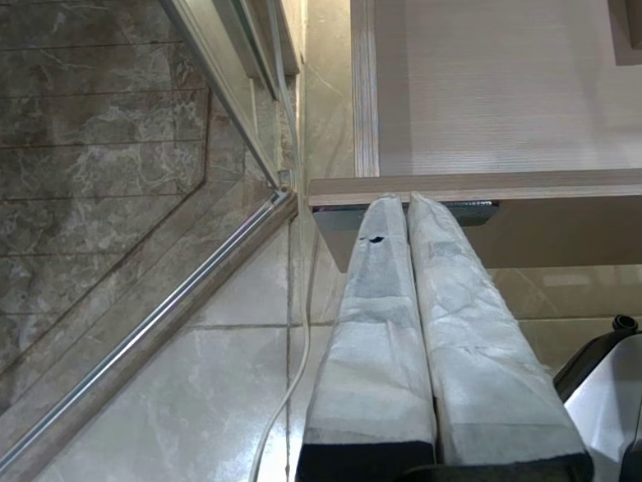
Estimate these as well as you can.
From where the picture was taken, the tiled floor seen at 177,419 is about 69.0 centimetres away.
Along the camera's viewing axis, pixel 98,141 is 77.6 centimetres out.
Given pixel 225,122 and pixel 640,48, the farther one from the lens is pixel 225,122.
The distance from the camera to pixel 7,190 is 76.6 centimetres.
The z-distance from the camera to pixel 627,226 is 30.1 centimetres.
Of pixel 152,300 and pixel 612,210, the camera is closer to pixel 612,210.
